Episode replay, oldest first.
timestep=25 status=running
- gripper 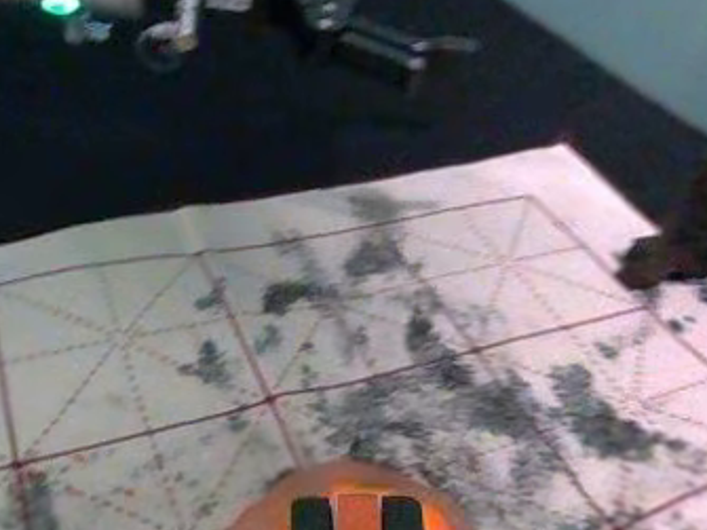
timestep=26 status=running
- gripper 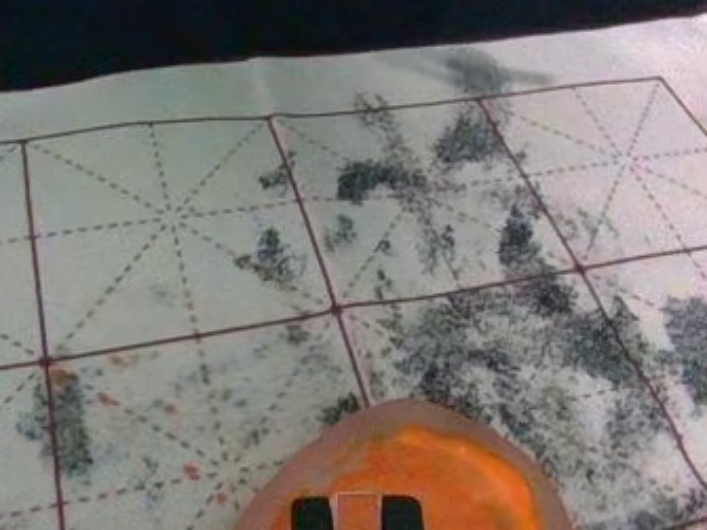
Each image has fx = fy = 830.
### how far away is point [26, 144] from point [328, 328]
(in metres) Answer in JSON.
{"estimate_m": 0.142}

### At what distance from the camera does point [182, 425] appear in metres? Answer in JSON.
{"estimate_m": 0.258}

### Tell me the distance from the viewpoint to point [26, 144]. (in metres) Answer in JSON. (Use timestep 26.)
{"estimate_m": 0.320}

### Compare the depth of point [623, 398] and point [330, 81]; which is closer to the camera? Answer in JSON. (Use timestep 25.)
{"estimate": "point [623, 398]"}

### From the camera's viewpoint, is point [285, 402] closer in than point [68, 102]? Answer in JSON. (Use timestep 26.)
{"estimate": true}

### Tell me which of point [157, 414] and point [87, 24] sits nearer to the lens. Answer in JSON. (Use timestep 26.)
{"estimate": "point [157, 414]"}

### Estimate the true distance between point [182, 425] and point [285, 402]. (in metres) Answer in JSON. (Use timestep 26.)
{"estimate_m": 0.034}

